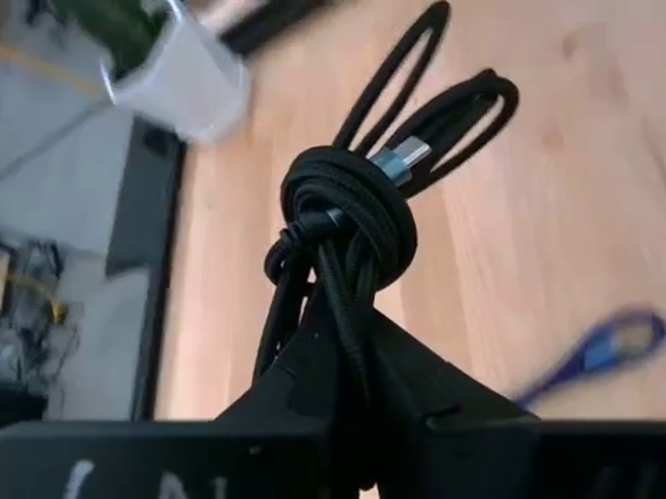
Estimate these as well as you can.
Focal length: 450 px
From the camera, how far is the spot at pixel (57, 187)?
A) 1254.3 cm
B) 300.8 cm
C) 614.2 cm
B

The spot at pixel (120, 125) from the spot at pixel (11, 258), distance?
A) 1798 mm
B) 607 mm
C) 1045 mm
C

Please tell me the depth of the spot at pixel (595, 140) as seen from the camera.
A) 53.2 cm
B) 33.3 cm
B

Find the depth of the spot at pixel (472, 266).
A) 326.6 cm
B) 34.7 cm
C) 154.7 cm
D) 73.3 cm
B

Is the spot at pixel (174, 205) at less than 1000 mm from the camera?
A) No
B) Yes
B

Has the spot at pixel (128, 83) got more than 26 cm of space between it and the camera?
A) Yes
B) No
A

